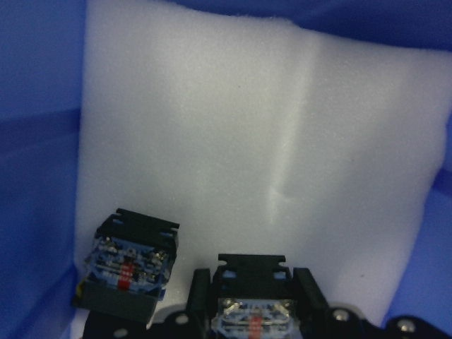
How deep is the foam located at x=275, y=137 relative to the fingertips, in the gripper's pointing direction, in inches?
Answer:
Roughly 0.3 in.
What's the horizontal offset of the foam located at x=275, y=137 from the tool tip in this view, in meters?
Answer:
It comes to 0.012 m to the right.
